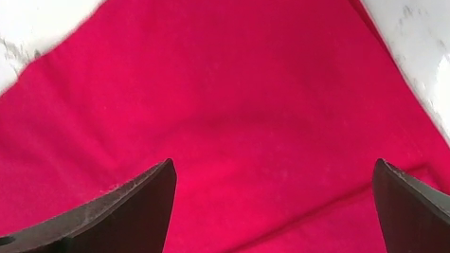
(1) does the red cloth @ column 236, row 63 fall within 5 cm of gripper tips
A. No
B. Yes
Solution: A.
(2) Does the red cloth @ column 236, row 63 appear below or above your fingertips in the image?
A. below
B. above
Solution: B.
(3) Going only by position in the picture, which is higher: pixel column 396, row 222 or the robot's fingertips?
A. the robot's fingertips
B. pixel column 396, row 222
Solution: A.
